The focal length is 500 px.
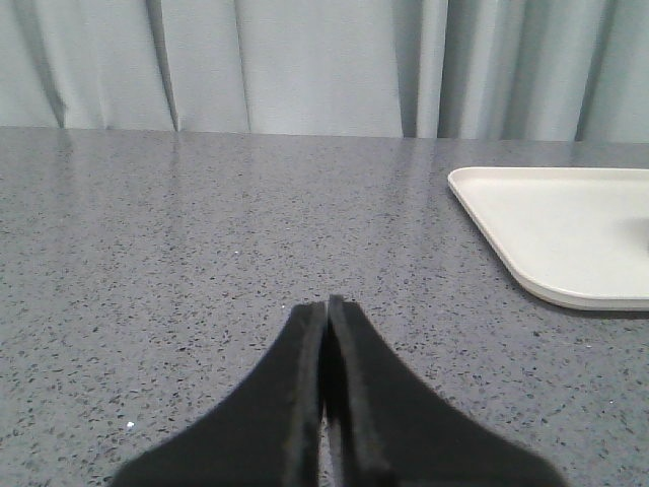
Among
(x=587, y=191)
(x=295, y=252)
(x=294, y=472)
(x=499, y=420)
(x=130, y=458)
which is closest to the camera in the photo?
(x=294, y=472)

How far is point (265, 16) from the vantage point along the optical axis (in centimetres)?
55.2

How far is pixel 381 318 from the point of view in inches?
10.38

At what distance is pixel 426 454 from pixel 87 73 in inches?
24.52

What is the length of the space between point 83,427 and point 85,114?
1.617 ft

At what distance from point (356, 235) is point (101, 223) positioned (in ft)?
0.604

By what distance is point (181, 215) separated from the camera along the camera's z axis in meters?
0.379

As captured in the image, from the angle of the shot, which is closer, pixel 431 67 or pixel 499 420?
pixel 499 420

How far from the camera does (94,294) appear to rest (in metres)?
0.277

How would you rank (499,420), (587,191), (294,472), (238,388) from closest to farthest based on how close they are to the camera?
(294,472)
(238,388)
(499,420)
(587,191)

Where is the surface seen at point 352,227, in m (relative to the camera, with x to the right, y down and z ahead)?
(0.020, 0.005, 0.368)

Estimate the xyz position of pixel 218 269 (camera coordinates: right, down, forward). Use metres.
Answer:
(-0.066, 0.030, 0.307)

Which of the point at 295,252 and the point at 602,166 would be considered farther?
the point at 602,166

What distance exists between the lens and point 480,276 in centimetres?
30.6

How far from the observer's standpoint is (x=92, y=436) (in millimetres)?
189

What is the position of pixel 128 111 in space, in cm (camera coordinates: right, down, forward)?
(-23.3, -13.0, 59.2)

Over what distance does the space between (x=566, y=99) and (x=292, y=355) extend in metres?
0.608

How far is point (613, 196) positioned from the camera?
43.5 cm

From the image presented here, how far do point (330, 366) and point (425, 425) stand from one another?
0.038 m

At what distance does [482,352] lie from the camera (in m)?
0.240

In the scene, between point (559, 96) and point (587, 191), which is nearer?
point (587, 191)

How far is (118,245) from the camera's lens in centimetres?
33.3

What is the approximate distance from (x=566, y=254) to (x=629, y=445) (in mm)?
162
